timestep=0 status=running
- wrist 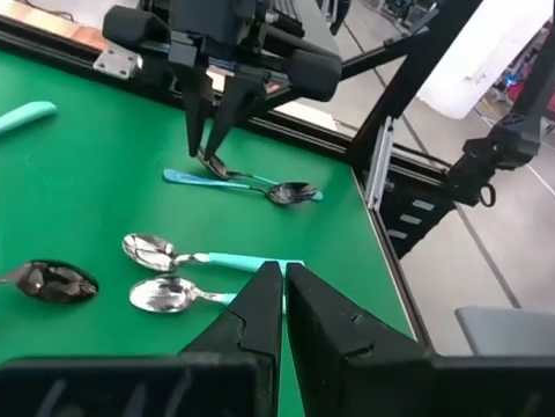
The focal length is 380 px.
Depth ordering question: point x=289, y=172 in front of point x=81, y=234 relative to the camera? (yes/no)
No
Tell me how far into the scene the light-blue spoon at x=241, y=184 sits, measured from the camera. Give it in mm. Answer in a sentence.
From the lens, the light-blue spoon at x=241, y=184 is about 490 millimeters away.
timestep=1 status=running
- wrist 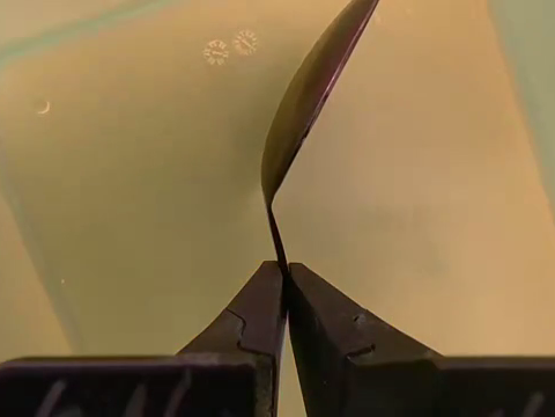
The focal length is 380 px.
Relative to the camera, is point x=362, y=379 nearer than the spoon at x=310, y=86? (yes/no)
Yes
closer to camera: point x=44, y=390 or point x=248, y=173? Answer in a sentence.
For point x=44, y=390 versus point x=248, y=173, closer to the camera is point x=44, y=390.
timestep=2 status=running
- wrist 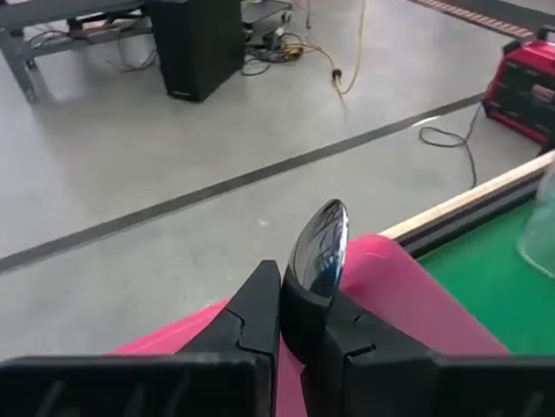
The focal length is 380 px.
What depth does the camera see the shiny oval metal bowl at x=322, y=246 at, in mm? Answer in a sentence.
The camera is separated from the shiny oval metal bowl at x=322, y=246 by 86 millimeters.
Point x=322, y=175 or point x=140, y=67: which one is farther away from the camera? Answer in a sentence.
Comparing point x=140, y=67 and point x=322, y=175, the more distant object is point x=140, y=67.
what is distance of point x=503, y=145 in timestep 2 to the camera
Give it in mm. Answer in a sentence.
The distance between the lens and point x=503, y=145 in timestep 2 is 1864 millimeters.
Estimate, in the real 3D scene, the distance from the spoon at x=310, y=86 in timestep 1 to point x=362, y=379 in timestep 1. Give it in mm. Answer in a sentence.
In the real scene, the spoon at x=310, y=86 in timestep 1 and point x=362, y=379 in timestep 1 are separated by 66 millimeters, point to point.
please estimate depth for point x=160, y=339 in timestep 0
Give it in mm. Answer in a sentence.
The camera sees point x=160, y=339 in timestep 0 at a depth of 299 millimeters.
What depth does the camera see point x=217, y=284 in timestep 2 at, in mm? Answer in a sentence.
As far as I can tell, point x=217, y=284 in timestep 2 is 1311 millimeters from the camera.
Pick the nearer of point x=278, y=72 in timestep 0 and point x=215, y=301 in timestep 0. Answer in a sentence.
Out of point x=278, y=72 in timestep 0 and point x=215, y=301 in timestep 0, closest to the camera is point x=278, y=72 in timestep 0.
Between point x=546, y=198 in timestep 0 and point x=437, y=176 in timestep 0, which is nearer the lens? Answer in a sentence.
Between point x=546, y=198 in timestep 0 and point x=437, y=176 in timestep 0, the nearer to the camera turns out to be point x=437, y=176 in timestep 0.
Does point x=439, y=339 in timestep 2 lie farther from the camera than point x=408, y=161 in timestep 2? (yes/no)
No
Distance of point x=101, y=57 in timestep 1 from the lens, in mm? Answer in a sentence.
Point x=101, y=57 in timestep 1 has a depth from the camera of 110 millimeters.
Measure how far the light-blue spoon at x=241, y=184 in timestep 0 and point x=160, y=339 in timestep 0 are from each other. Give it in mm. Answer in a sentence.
The direct distance between the light-blue spoon at x=241, y=184 in timestep 0 and point x=160, y=339 in timestep 0 works out to 240 millimeters.
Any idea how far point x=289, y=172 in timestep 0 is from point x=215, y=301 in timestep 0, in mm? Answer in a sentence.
Measured point to point, point x=289, y=172 in timestep 0 and point x=215, y=301 in timestep 0 are 276 millimeters apart.
